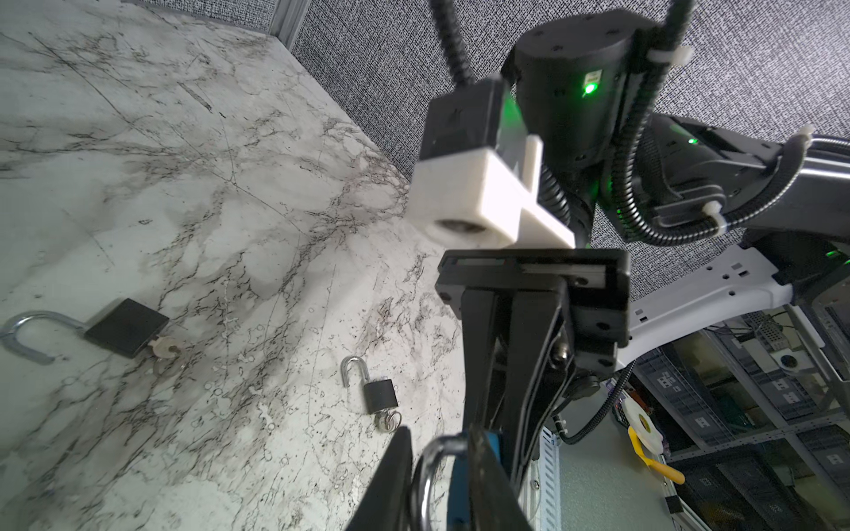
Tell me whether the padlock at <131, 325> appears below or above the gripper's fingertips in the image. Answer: above
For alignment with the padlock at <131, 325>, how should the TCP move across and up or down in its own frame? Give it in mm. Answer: left 212 millimetres / down 36 millimetres
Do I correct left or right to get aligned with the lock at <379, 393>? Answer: left
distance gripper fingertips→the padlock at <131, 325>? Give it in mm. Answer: 242 millimetres
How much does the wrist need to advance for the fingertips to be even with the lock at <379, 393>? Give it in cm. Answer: 16.2 centimetres
